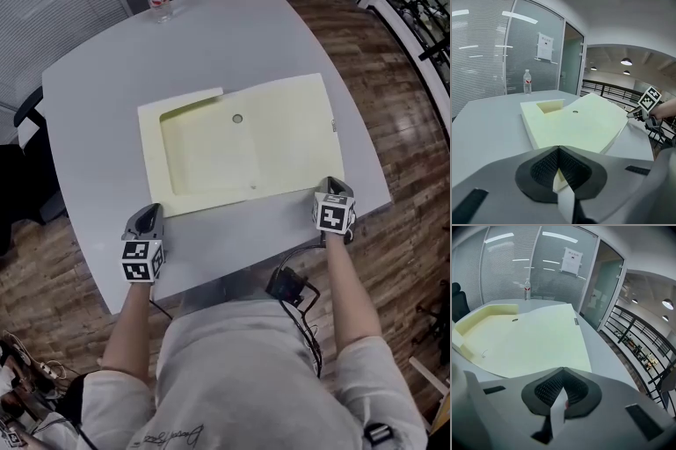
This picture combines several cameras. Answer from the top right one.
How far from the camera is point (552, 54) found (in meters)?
1.242

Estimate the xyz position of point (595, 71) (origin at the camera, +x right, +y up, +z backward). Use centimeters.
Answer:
(204.8, 257.2, -434.7)

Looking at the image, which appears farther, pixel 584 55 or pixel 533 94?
pixel 584 55

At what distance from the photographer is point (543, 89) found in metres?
1.442

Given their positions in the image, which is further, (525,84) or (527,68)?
(527,68)

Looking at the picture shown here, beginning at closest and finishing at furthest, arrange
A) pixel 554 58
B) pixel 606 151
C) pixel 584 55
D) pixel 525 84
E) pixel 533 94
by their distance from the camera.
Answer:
pixel 606 151 → pixel 525 84 → pixel 533 94 → pixel 554 58 → pixel 584 55

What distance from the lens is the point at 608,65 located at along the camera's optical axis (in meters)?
3.495

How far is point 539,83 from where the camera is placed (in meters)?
1.319

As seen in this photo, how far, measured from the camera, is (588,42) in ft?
5.855

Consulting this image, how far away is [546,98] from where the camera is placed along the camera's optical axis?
2.004 feet

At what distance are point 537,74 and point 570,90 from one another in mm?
1279

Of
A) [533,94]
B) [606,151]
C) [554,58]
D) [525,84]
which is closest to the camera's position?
[606,151]

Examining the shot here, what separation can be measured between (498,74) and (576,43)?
7.013 feet

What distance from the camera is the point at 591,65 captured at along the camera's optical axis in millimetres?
3971

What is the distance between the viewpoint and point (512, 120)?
26.4cm

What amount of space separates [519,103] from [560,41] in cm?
164.5

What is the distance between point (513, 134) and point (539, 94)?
1.866 ft

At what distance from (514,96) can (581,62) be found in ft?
7.288

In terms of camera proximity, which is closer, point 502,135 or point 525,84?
point 502,135

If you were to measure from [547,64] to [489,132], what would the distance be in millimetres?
1466

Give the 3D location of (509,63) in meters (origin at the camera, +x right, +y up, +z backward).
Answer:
(-0.777, 0.696, -0.803)

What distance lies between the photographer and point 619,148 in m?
0.207

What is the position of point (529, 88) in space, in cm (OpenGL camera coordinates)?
(-30.9, 21.6, -62.3)
